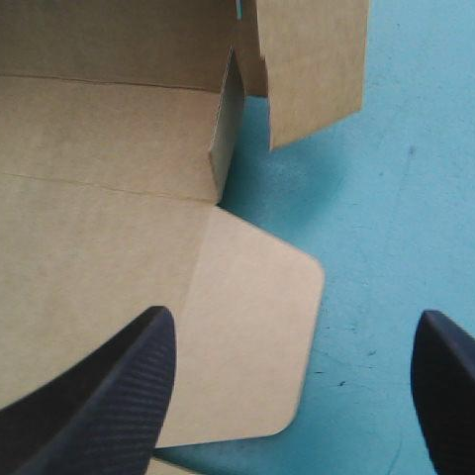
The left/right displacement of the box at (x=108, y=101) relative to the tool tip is 0.173 m to the left.
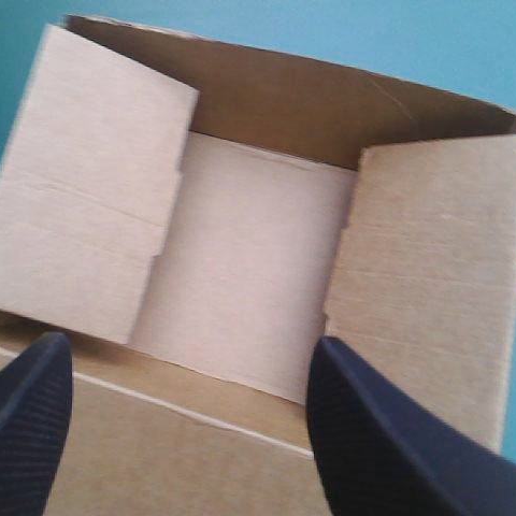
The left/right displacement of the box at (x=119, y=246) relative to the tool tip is 0.041 m to the left.
